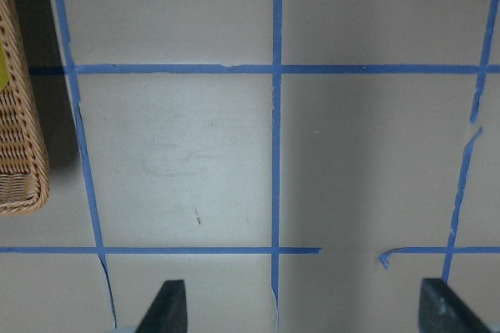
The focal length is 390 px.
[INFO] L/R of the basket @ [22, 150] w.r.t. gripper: Left
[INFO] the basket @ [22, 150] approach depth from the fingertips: 307 millimetres
